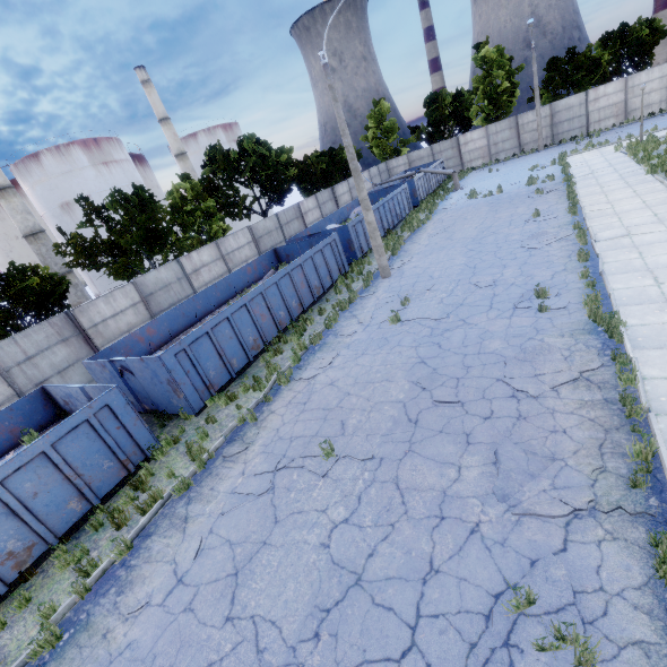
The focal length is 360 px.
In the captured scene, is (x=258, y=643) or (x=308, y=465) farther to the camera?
(x=308, y=465)

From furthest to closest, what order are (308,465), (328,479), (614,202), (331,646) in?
(614,202) > (308,465) > (328,479) > (331,646)

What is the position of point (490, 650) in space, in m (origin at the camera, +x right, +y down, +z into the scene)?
(1.79, 3.61, 3.97)

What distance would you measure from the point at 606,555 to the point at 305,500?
4676mm

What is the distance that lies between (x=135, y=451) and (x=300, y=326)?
705cm

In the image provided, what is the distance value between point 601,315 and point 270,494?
8.51 m

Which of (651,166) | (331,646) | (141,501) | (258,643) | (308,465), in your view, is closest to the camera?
(331,646)

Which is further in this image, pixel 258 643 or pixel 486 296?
pixel 486 296

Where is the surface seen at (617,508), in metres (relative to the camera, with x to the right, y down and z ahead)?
(3.91, 2.40, 4.78)

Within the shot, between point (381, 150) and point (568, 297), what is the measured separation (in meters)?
39.4

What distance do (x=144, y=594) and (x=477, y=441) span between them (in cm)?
645

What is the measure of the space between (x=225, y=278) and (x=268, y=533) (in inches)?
542

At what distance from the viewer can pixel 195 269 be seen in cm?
1984

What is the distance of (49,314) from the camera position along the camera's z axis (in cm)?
1790

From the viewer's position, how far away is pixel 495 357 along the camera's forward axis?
8.72 metres

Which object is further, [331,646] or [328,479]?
[328,479]

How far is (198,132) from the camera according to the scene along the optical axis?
200ft

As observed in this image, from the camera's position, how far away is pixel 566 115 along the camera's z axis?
113 feet

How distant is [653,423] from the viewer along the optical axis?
5571 millimetres

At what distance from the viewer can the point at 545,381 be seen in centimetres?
742

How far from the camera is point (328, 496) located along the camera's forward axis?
672 centimetres

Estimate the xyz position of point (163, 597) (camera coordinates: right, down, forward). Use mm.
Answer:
(-2848, 4443, 6051)

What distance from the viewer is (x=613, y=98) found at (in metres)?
32.5
